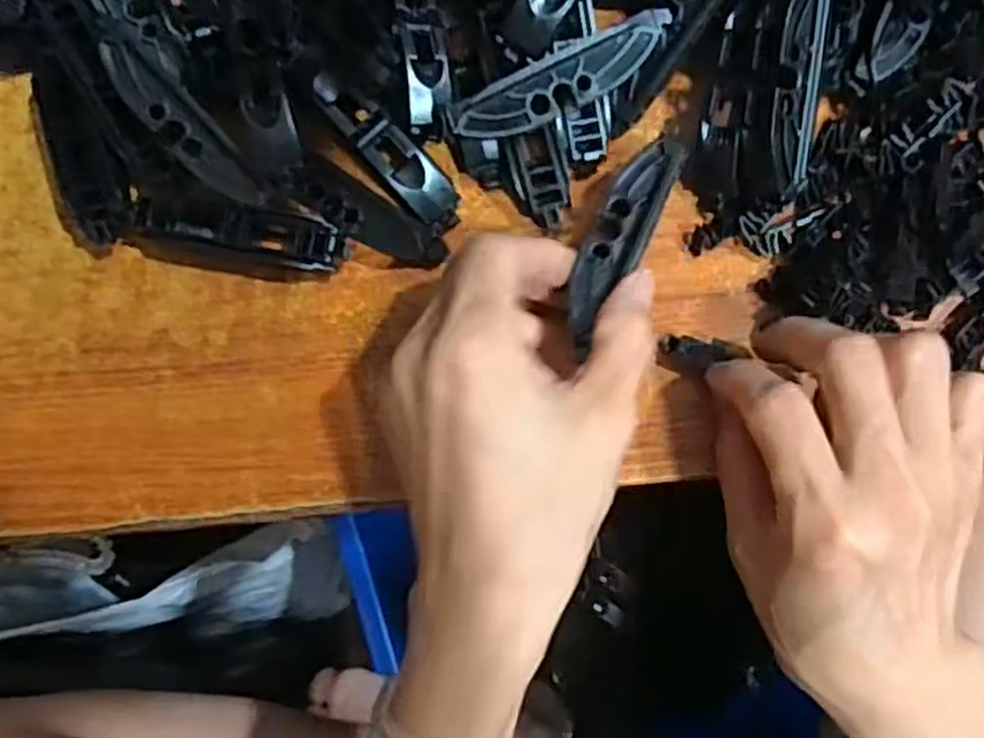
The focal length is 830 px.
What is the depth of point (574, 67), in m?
0.270
